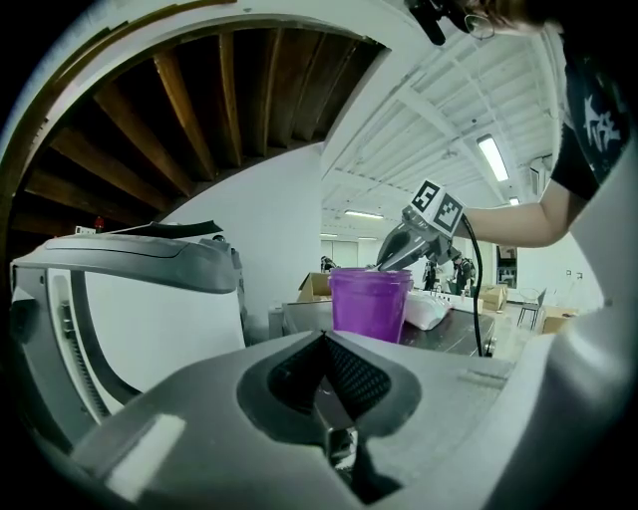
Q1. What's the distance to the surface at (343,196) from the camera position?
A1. 3.32m.

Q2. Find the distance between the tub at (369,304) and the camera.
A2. 0.23m.

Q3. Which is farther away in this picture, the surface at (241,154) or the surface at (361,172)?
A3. The surface at (361,172).

